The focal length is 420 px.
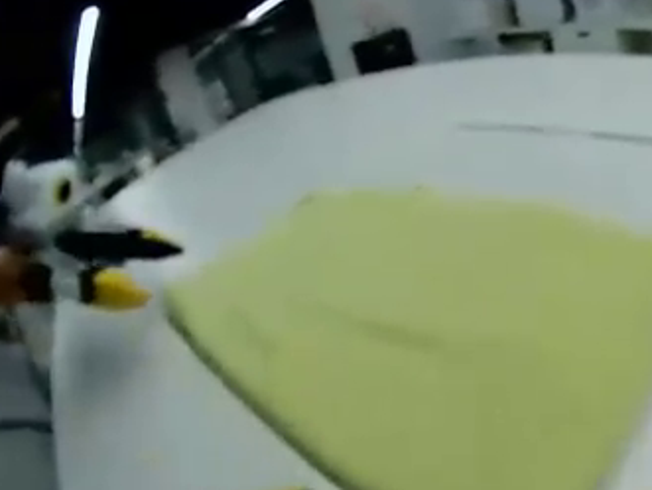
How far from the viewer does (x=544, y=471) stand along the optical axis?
0.116 metres

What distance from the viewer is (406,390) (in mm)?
179

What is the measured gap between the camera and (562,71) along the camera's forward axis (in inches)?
26.38

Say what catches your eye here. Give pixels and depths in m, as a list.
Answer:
- garment [444,349]: 0.190 m

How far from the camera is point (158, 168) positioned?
5.144 feet

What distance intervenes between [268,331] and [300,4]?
5385mm

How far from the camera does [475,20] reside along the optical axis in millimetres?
2302

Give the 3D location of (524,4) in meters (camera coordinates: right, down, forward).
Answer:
(1.021, -1.488, 1.955)

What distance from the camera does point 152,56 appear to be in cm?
508.1

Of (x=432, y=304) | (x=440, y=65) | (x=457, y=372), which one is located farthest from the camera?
(x=440, y=65)

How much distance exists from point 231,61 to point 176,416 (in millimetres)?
6272

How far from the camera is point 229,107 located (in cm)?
579.2

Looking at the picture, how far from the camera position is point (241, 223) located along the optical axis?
19.28 inches

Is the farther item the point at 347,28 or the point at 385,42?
the point at 347,28

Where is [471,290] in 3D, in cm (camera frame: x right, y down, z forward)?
(8.0, 2.5, 21.5)

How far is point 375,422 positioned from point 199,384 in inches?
5.28

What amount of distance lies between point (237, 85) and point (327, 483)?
6.282m

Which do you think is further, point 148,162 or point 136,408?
point 148,162
